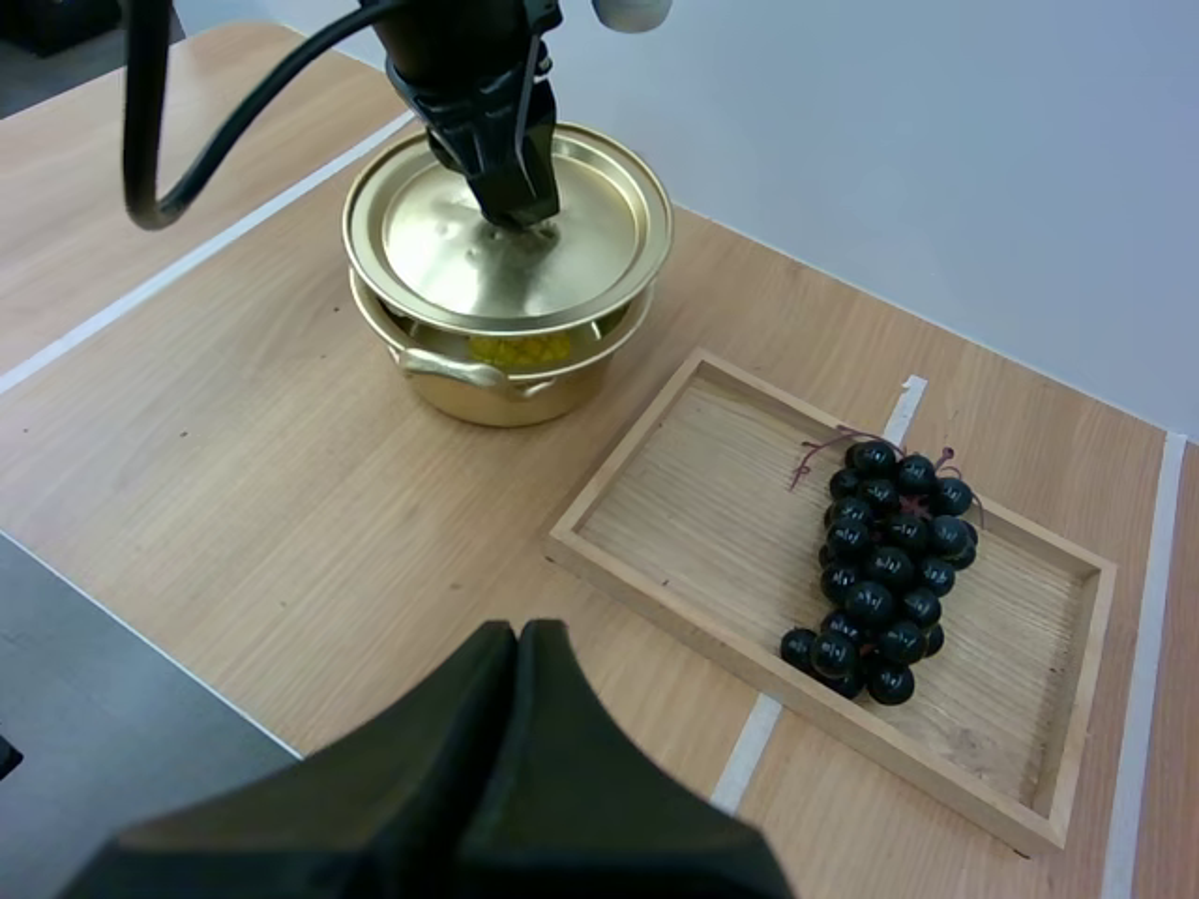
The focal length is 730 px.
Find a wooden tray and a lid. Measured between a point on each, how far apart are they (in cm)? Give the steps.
Wooden tray: at (688, 525), depth ≈ 39.0 cm
Lid: at (469, 276), depth ≈ 35.0 cm
Offset in the image plane ≈ 16.6 cm
Depth offset = 39.0 - 35.0 = 4.0 cm
Total distance = sqrt(offset in the image plane^2 + depth offset^2) = sqrt(16.6^2 + 4.0^2) = 17.1 cm
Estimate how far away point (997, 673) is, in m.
0.360
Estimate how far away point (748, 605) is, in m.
0.367
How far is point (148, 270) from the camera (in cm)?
46.5
